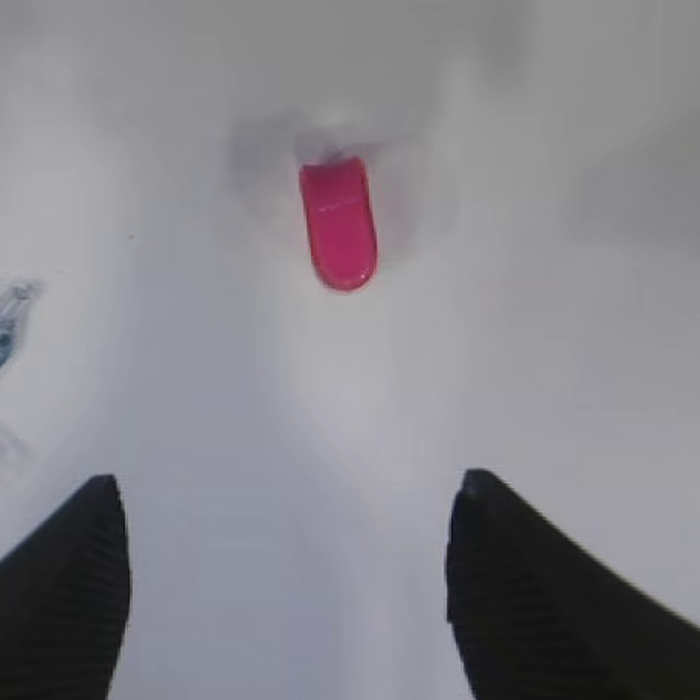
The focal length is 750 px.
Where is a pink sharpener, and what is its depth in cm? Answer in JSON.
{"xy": [333, 186], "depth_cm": 21.4}
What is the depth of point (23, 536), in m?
0.27
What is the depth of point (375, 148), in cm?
23.6
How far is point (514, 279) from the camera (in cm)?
24.4
